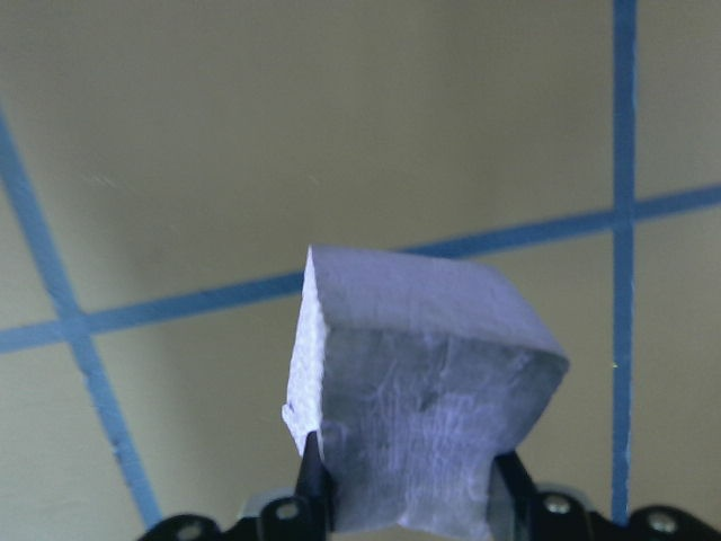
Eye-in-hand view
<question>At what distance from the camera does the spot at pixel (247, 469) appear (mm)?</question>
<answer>253 mm.</answer>
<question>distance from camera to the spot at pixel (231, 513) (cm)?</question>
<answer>26.0 cm.</answer>
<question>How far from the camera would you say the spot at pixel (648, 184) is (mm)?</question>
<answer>230 mm.</answer>
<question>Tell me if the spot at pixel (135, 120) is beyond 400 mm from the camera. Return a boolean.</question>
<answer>False</answer>
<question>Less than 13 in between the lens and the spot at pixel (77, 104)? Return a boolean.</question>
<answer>True</answer>
